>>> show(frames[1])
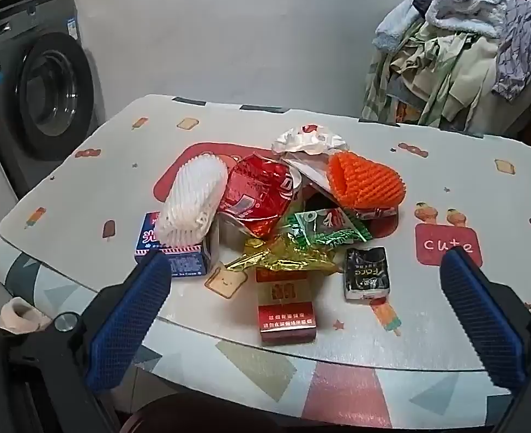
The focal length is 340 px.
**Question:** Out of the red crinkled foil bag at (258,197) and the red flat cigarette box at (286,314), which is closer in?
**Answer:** the red flat cigarette box

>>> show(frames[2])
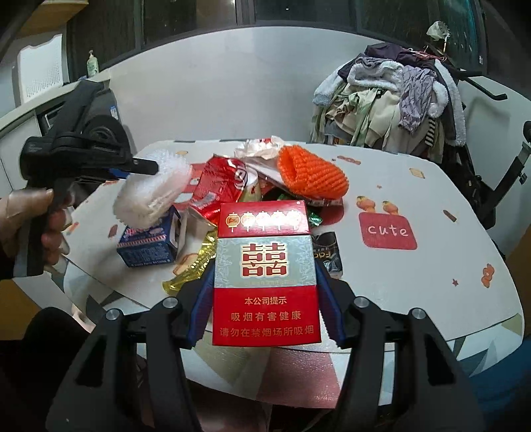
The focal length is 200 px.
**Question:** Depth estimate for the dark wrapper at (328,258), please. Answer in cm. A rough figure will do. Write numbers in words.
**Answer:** twenty-two centimetres

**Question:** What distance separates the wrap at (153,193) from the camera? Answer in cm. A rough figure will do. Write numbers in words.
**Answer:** twenty-one centimetres

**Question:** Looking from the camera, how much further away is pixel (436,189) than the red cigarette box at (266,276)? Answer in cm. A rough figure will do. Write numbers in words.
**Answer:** twenty-five centimetres

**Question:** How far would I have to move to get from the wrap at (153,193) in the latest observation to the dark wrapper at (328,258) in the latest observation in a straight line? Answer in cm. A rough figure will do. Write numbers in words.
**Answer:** twenty-two centimetres

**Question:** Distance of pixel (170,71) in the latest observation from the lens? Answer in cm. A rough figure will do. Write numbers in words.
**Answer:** eighty-nine centimetres

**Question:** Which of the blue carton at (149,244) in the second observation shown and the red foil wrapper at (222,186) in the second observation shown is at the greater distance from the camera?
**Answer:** the red foil wrapper

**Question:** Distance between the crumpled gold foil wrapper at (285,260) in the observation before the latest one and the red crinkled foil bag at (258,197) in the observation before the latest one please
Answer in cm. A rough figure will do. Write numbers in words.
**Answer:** twelve centimetres

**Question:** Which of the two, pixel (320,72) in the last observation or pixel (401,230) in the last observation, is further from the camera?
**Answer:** pixel (320,72) in the last observation

